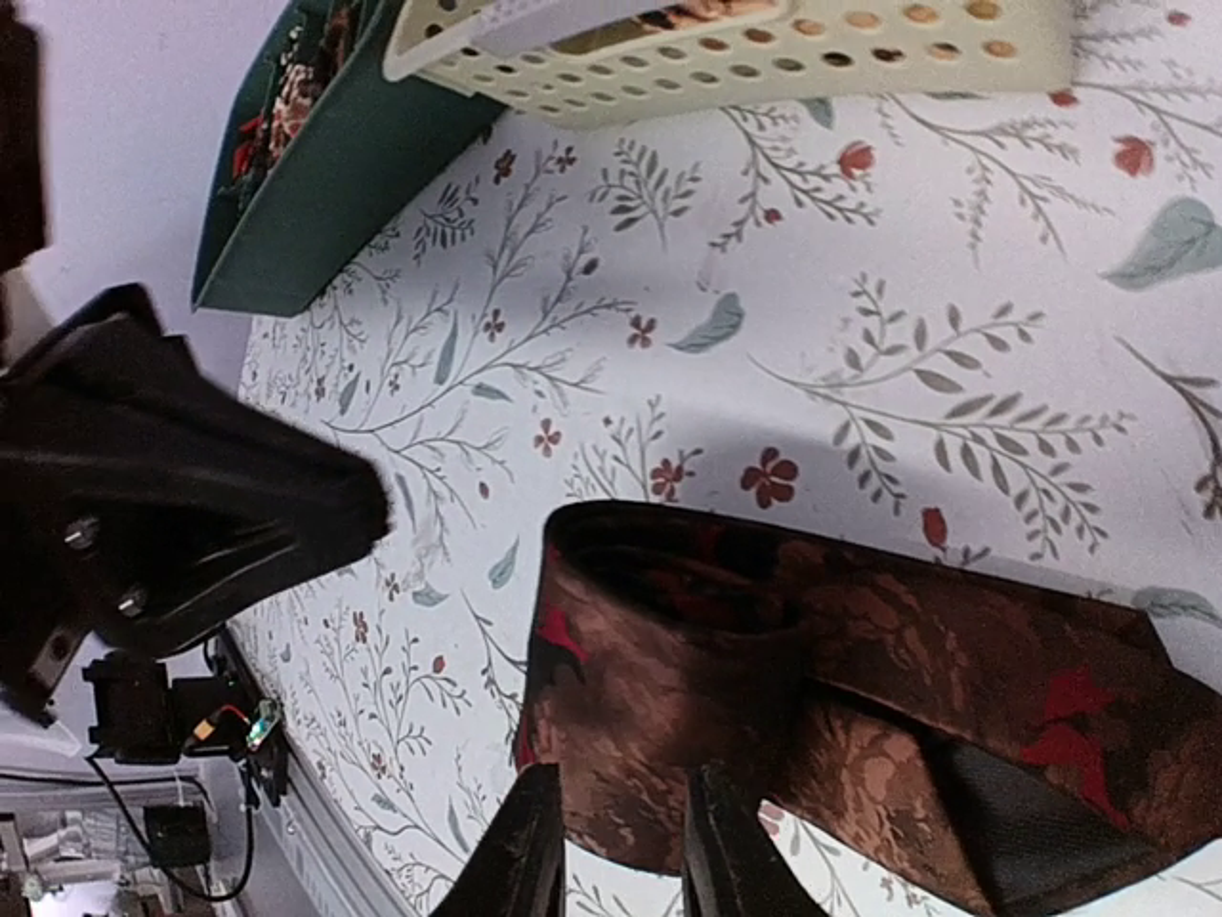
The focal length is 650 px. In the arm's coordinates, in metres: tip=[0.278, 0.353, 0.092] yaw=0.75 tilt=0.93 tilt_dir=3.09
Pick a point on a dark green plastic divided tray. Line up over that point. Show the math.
Dark green plastic divided tray: at (379, 138)
Going straight down, the gripper lands at: (777, 726)
Error right in the image ≈ -0.181 m
Error up in the image ≈ 0.237 m
Image right, in the arm's axes = (cos(yaw), sin(yaw)) = (cos(0.75), sin(0.75)) = (0.732, 0.682)
Image up, in the arm's axes = (-sin(yaw), cos(yaw)) = (-0.682, 0.732)
Move = error right * image right + error up * image up = -0.181 * (0.732, 0.682) + 0.237 * (-0.682, 0.732) = (-0.294, 0.050) m
New position = tip + move = (0.278, 0.353) + (-0.294, 0.050) = (-0.016, 0.403) m
Distance to move = sqrt((-0.294)^2 + 0.050^2) = 0.298 m
Already lined up (within 0.02 m)? 0.298 >= 0.02, so no
